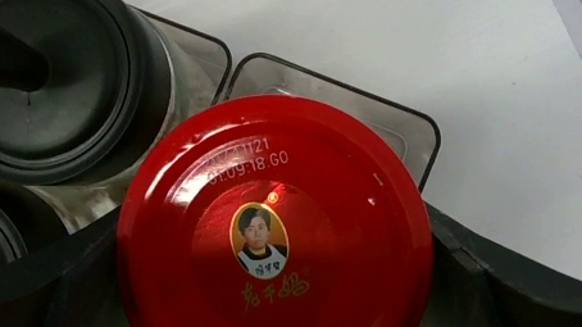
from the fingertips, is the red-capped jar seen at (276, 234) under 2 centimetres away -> no
